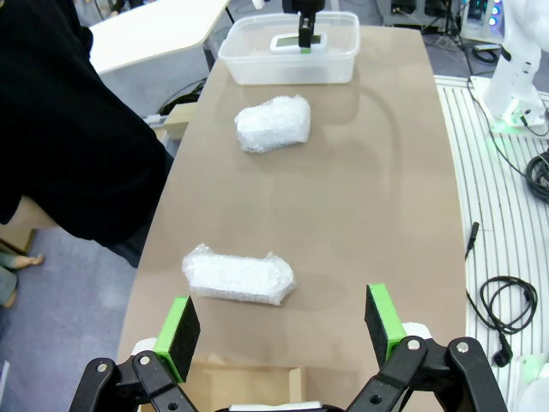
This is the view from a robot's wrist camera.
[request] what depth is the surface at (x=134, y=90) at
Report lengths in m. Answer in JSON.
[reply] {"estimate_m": 2.384}
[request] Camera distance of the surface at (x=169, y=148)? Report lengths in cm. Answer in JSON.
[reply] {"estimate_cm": 182.3}
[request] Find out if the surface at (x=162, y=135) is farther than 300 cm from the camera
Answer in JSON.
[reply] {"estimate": false}
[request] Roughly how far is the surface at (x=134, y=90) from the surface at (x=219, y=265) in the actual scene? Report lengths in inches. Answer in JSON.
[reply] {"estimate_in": 99.3}
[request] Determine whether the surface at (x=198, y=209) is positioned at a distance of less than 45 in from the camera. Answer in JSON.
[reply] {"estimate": true}
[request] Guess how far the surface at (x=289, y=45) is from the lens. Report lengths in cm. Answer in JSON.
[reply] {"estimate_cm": 72.3}
